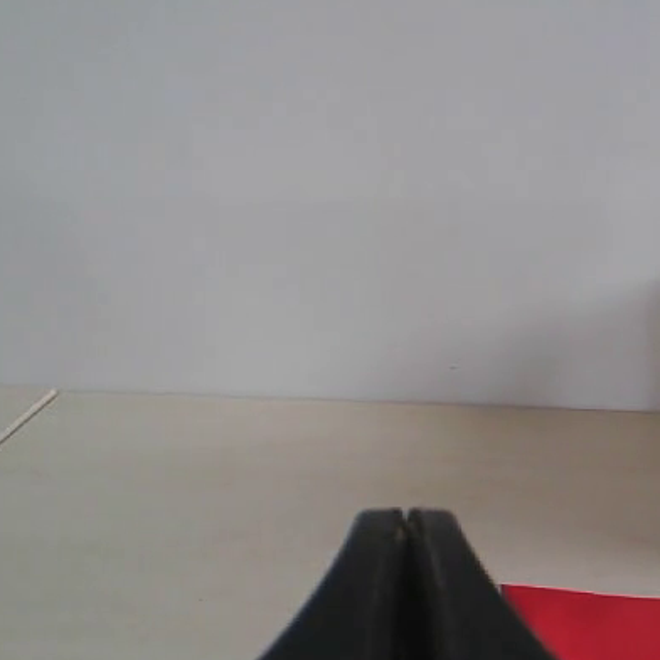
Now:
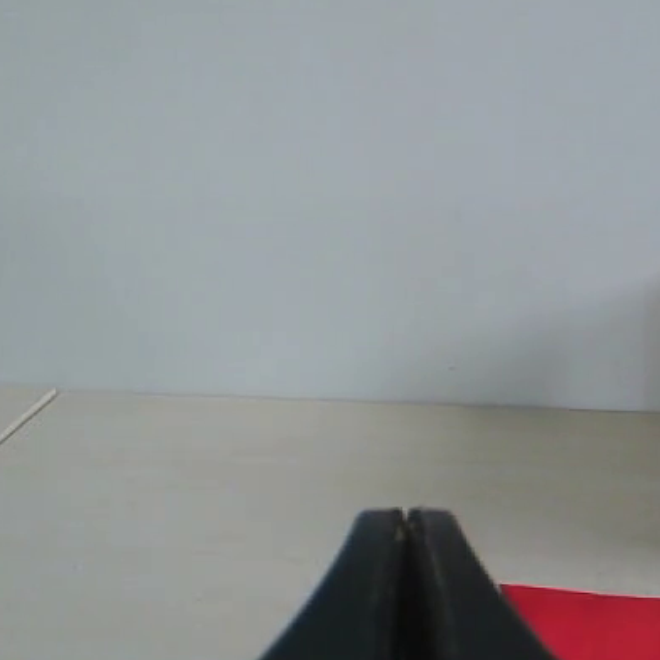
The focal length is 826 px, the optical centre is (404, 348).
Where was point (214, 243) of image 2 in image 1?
[215, 243]
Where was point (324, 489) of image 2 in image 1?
[324, 488]
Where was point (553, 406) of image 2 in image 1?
[553, 406]
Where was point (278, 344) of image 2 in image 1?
[279, 344]
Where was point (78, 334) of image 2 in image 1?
[79, 333]
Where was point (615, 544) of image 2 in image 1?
[615, 544]
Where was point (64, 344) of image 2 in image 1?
[65, 344]
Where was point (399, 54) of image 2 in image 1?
[400, 55]
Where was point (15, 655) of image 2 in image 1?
[17, 654]
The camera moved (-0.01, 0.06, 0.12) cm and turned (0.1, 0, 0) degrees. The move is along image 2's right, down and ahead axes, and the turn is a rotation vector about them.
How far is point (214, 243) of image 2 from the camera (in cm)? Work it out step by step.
In image 1: (215, 243)
Lens distortion: small
Corrected for the turn = (215, 243) rotated by (-0.1, 0, 0) degrees = (215, 244)
Disparity in x = 215 - 214 = 1 px, too small to triangulate
Depth ≈ 66.2 cm
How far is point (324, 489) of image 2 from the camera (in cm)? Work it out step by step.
In image 1: (324, 488)
Lens distortion: small
Corrected for the turn = (324, 488) rotated by (-0.1, 0, 0) degrees = (324, 489)
Disparity in x = 324 - 324 = 0 px, too small to triangulate
Depth ≈ 57.8 cm
